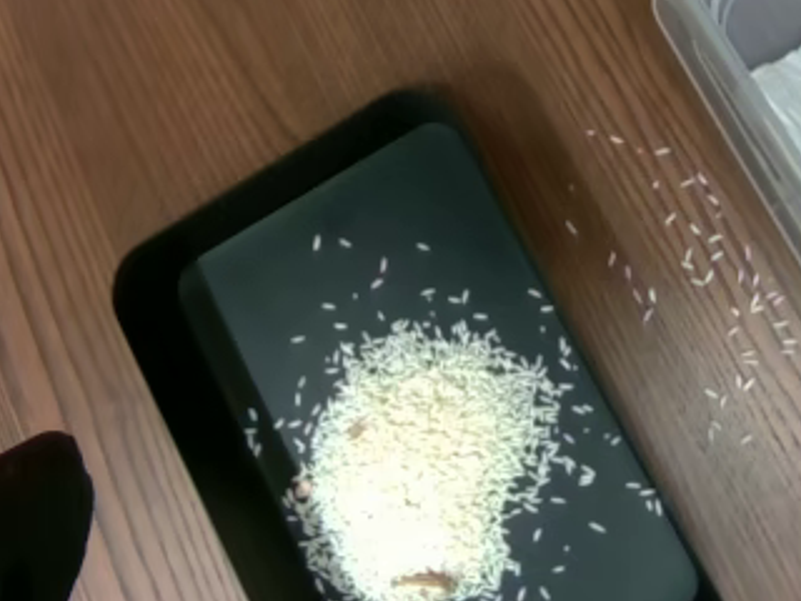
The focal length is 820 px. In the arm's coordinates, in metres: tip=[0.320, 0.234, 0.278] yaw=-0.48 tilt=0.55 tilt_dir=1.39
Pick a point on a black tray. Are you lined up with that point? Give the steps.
Black tray: at (224, 281)
Spot straight below the gripper: (585, 310)
Offset right in the image ≈ -0.181 m
Offset up in the image ≈ 0.010 m
Image right, in the arm's axes = (cos(yaw), sin(yaw)) = (cos(-0.48), sin(-0.48)) = (0.887, -0.462)
Image up, in the arm's axes = (-sin(yaw), cos(yaw)) = (0.462, 0.887)
Move = offset right × image right + offset up × image up = -0.181 × (0.887, -0.462) + 0.010 × (0.462, 0.887) = (-0.156, 0.092) m
Target = tip + move = (0.320, 0.234) + (-0.156, 0.092) = (0.164, 0.326) m
Length of the move = √((-0.156)² + 0.092²) = 0.181 m
Lined up (within 0.02 m)? 0.181 ≥ 0.02, so no
